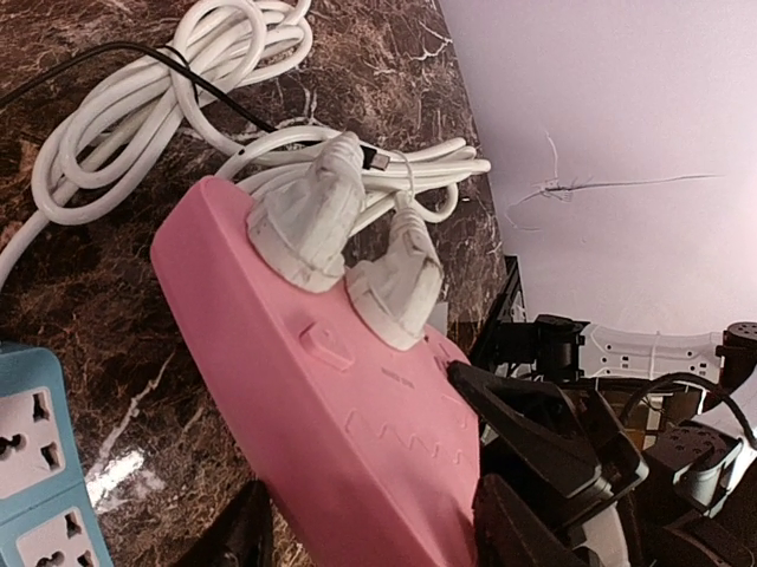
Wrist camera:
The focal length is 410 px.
Prompt: Which way should I jog the tool to line it up with the teal power strip, left or right?
Response: Left.

Prompt: Looking at the wrist feed, should the fingers be moved up or down to point at the teal power strip?
Response: Down.

Prompt: What's the distance from my viewpoint to the teal power strip? Roughly is fine.
Response: 98 millimeters.

